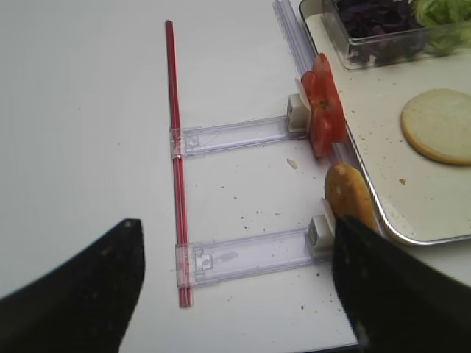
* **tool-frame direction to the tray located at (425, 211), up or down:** down
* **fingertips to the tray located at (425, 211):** 11.2 inches
